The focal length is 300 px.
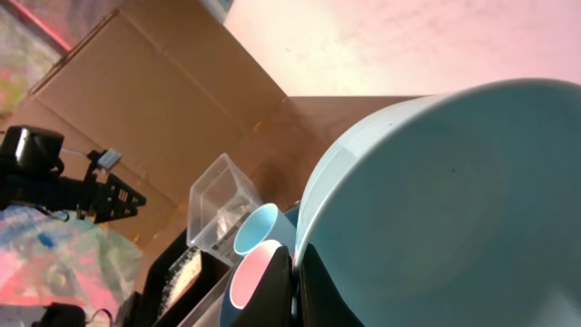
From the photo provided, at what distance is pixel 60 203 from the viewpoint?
48.9 cm

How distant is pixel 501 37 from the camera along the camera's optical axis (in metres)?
0.302

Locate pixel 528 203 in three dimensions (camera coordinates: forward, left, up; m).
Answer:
(0.126, -0.104, -0.018)

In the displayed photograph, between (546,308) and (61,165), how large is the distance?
619mm

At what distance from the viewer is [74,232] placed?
40.93 inches

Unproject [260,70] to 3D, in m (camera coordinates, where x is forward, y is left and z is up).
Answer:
(1.099, 0.103, 0.341)

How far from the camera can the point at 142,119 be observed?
1.013m

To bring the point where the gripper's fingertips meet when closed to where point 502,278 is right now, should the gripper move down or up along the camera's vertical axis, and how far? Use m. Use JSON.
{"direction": "down", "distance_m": 0.019}

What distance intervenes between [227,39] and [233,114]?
0.871 feet

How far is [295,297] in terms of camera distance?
0.071m

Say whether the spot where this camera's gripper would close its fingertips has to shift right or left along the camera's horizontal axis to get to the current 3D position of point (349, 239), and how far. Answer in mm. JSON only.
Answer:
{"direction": "right", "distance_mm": 28}

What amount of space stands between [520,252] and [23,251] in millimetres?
1346

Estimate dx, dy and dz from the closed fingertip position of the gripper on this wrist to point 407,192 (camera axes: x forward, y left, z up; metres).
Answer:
(0.036, -0.053, 0.021)

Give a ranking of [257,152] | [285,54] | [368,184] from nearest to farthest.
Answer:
1. [368,184]
2. [285,54]
3. [257,152]

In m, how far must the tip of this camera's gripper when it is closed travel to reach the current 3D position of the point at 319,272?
0.021

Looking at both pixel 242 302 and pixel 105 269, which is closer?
pixel 242 302

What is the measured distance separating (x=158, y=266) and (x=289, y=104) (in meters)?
0.656

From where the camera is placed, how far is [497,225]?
0.135m

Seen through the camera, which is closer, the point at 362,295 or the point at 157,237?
the point at 362,295

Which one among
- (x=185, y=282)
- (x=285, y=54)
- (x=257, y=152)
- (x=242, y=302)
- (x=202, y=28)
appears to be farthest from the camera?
(x=202, y=28)

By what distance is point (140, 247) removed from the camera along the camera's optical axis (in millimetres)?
1117

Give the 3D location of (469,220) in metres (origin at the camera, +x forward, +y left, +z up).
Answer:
(0.137, -0.085, -0.027)

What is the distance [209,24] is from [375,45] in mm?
729

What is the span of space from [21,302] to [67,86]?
2.505ft

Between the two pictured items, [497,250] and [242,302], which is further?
[242,302]

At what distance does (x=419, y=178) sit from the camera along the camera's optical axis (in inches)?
5.07

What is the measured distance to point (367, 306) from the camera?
13.7 centimetres
